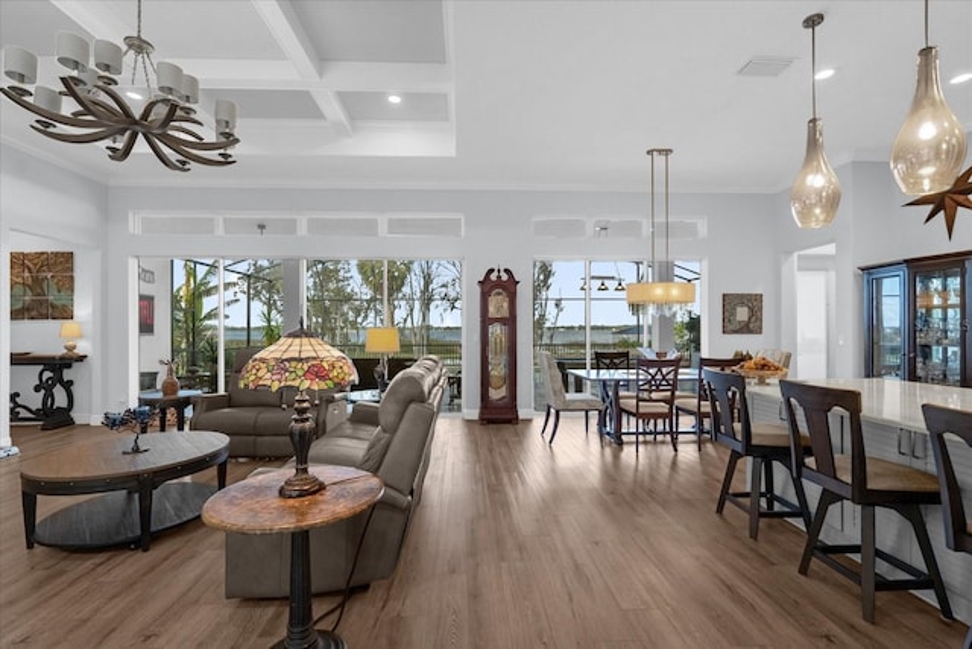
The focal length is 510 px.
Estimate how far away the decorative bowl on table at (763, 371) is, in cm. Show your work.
Edge pixels: (741, 362), (783, 376)
True size ~ 32.5 cm
Apparent size = sqrt((783 - 741)**2 + (376 - 362)**2) = 44 px
Distance = focal length * true size / apparent size = 510 * 32.5 / 44 = 376.7 cm
